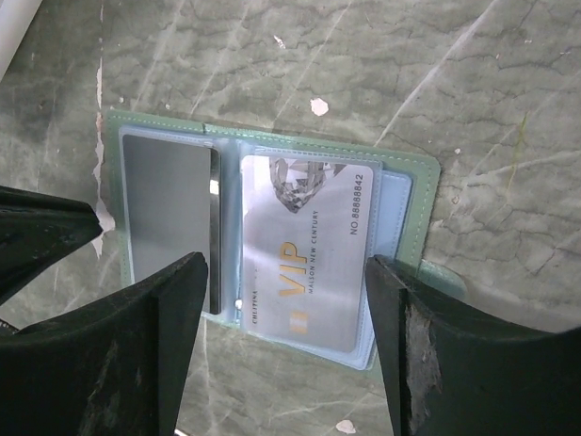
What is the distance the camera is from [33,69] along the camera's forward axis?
204mm

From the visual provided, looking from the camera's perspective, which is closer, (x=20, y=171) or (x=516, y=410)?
(x=516, y=410)

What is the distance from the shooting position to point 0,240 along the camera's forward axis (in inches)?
6.33

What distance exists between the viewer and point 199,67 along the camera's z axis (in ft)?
0.536

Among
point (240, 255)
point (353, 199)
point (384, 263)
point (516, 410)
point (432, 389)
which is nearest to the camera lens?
point (516, 410)

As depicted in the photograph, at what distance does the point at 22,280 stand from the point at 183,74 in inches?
4.78

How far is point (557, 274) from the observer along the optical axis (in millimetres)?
130

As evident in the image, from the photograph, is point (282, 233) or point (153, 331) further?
point (282, 233)

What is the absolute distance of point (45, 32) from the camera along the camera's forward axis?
0.193 meters

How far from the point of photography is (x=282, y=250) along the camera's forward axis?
6.58 inches

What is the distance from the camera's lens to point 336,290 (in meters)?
0.167

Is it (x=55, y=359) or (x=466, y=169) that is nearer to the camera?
(x=55, y=359)

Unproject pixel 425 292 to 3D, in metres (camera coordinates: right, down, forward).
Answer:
(0.036, 0.020, 0.097)

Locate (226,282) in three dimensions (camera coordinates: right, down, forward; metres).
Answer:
(-0.032, 0.032, 0.186)

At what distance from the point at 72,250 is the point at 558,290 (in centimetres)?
21.7

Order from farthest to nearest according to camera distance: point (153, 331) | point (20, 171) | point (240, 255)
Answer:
point (20, 171)
point (240, 255)
point (153, 331)

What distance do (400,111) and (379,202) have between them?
0.036 metres

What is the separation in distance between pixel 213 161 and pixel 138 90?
0.185 feet

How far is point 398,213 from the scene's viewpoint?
0.146 metres

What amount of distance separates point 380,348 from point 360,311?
4.5cm

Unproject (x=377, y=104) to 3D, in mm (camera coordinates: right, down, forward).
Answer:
(33, -43, 138)

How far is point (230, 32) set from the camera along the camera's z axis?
15.3 centimetres

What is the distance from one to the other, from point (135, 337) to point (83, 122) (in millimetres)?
159
